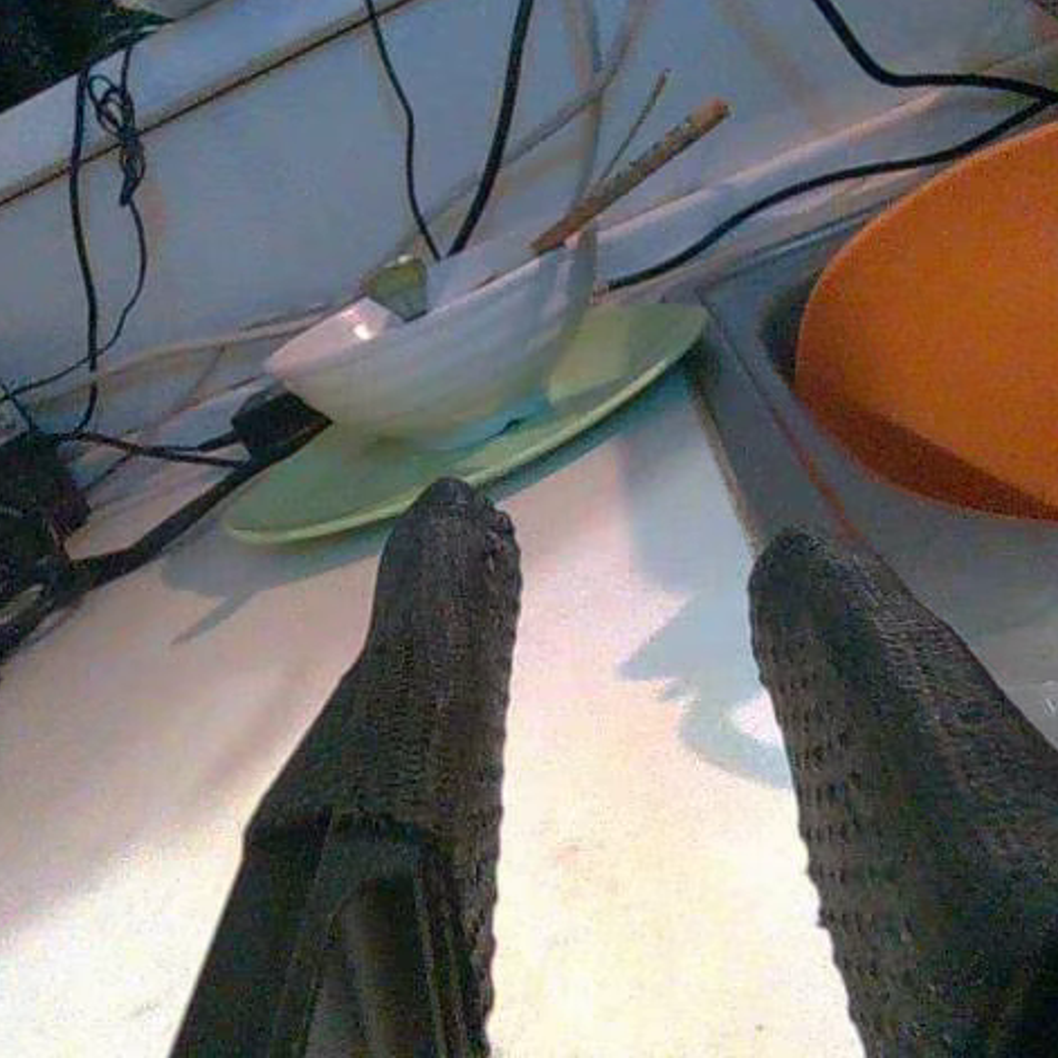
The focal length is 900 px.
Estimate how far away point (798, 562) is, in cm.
8.6
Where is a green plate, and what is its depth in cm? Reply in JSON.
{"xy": [349, 479], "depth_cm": 40.3}
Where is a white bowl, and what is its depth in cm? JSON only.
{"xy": [445, 378], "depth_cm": 34.5}
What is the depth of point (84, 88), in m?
0.49
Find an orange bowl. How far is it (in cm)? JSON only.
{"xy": [1043, 340], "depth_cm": 29.9}
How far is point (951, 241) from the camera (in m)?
0.30
